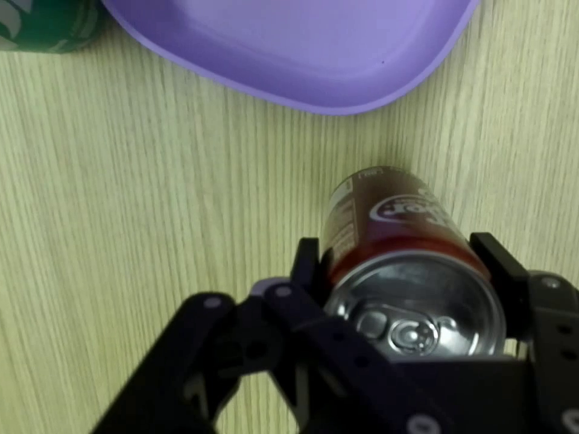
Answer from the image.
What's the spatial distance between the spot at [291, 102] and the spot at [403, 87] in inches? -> 2.2
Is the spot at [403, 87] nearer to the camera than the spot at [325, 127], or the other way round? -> spot at [403, 87]
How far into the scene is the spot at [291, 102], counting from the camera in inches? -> 8.8
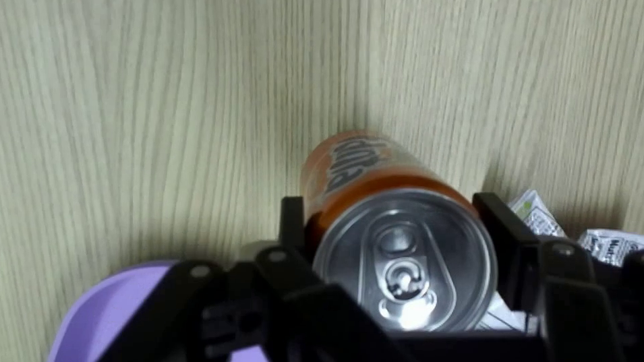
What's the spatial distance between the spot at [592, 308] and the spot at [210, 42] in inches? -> 8.1
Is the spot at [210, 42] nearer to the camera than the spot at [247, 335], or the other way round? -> spot at [247, 335]
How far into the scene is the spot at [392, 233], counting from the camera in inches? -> 5.4
